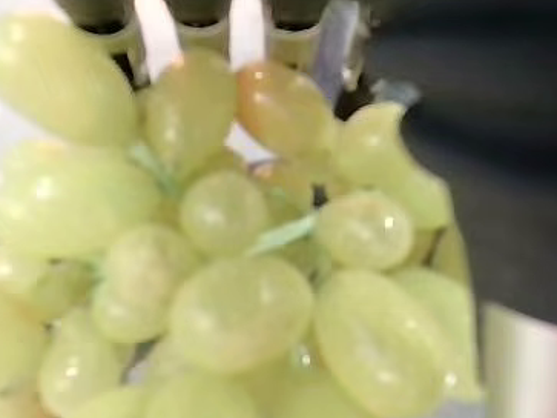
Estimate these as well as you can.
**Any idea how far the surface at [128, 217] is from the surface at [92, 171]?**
1.2 cm

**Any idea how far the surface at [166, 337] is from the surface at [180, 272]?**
1.7 cm

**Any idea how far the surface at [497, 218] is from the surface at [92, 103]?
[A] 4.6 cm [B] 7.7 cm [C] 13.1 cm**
B

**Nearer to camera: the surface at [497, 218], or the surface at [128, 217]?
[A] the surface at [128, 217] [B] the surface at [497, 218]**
B

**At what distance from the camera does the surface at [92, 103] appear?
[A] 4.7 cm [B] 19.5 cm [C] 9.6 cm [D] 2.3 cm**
C

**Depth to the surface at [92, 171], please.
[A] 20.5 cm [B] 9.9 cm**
B

